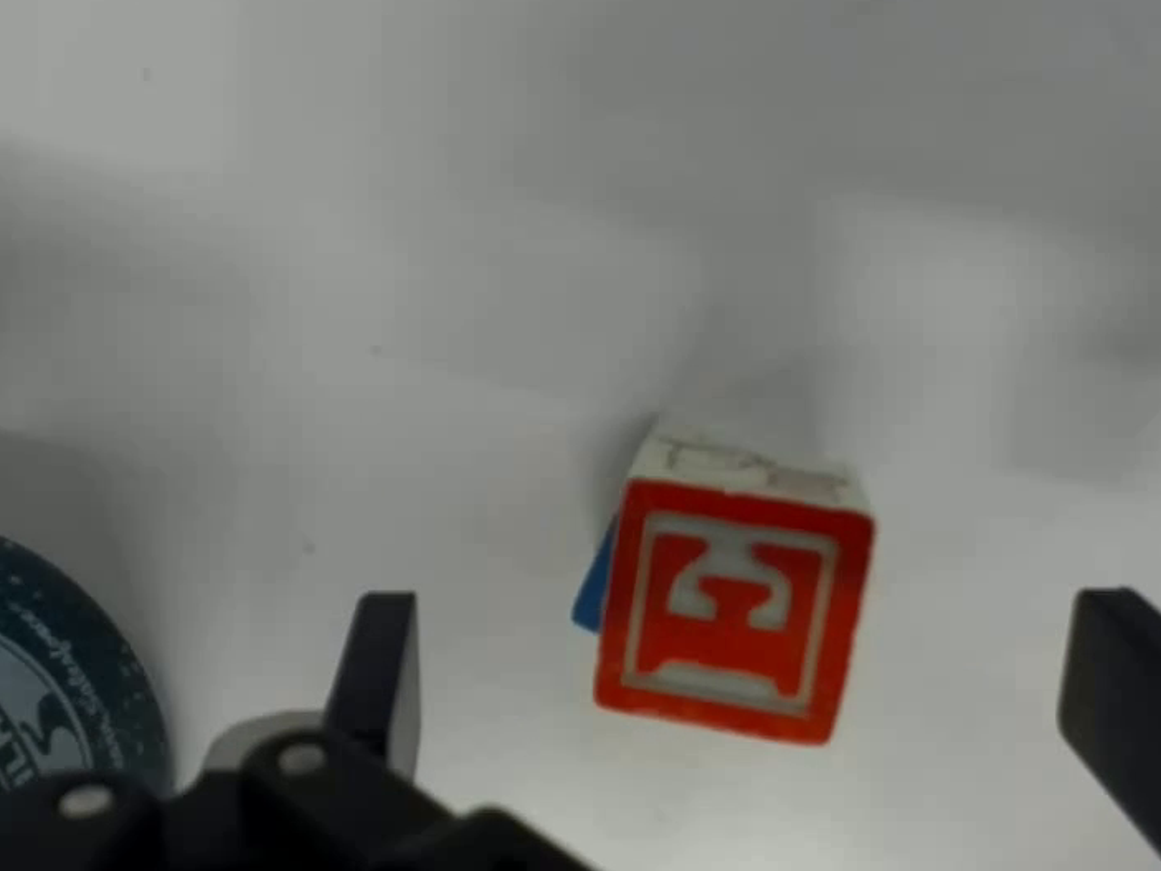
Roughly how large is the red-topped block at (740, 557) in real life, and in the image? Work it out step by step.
True size ≈ 3.5 cm
Edge pixels: (709, 726), (760, 455)
Size in the image = √((760 − 709)² + (726 − 455)²) = 276 px
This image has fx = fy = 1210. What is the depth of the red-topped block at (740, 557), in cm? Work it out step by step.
Depth = focal length × true size / size in the image = 1210 × 3.5 / 276 = 15.3 cm
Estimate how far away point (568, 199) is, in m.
0.20
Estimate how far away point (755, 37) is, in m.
0.19
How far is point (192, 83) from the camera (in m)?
0.21
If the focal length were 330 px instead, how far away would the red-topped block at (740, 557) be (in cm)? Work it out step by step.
Depth = focal length × true size / size in the image = 330 × 3.5 / 276 = 4.2 cm
